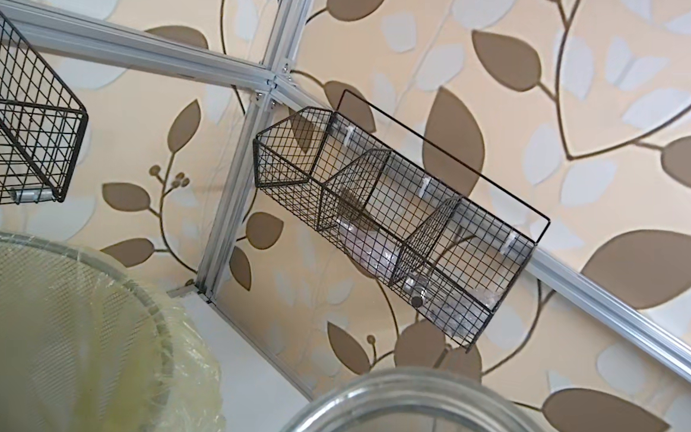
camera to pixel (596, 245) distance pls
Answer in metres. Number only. 0.474
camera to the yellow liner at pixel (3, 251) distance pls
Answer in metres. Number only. 0.360
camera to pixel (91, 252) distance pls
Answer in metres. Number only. 0.380
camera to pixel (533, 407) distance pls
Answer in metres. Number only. 0.543
